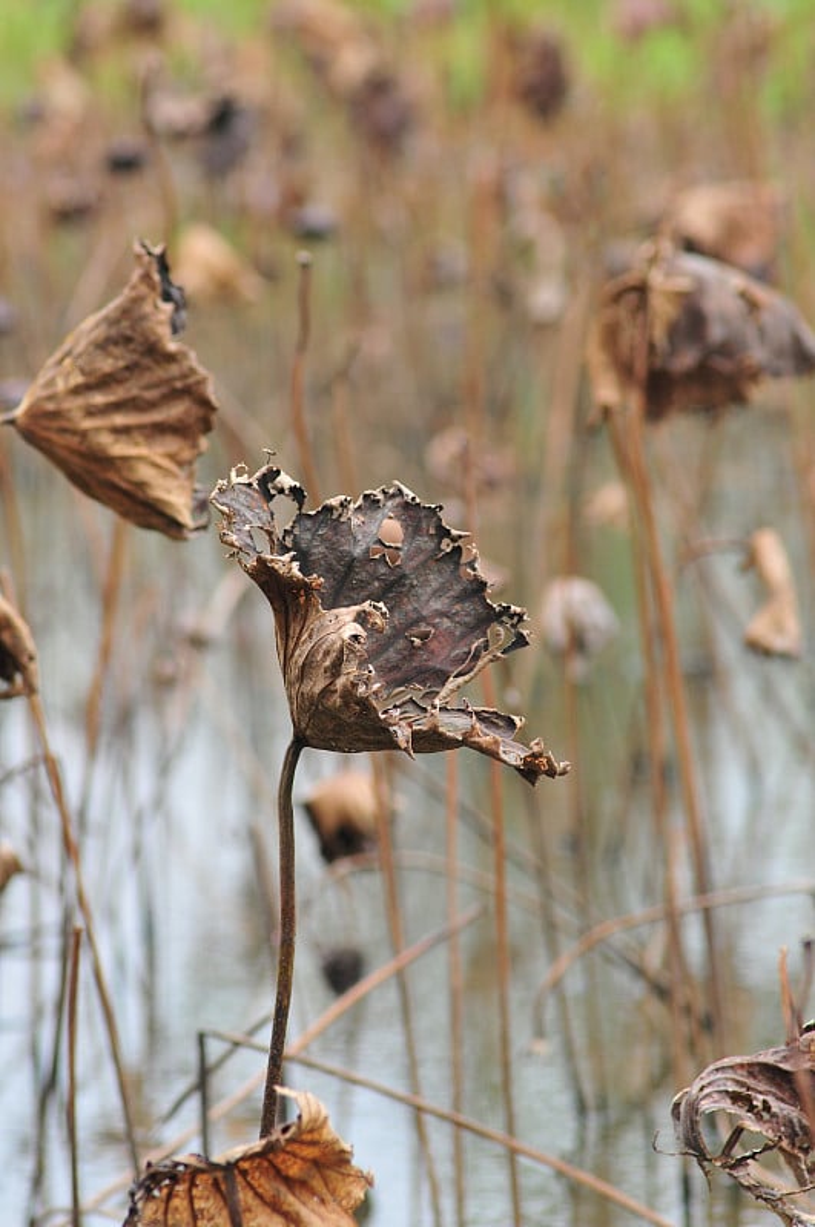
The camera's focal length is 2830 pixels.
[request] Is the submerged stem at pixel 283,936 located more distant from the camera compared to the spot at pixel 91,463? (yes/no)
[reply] no
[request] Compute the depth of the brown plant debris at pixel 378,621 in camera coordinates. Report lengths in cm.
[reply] I'd estimate 152 cm.
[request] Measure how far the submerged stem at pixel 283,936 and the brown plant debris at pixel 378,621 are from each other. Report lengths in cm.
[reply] Just about 18 cm.
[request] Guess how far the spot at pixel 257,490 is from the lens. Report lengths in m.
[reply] 1.56 m from the camera.
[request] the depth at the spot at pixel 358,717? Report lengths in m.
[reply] About 1.50 m from the camera.
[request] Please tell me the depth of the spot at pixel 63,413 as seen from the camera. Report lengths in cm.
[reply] Approximately 197 cm.
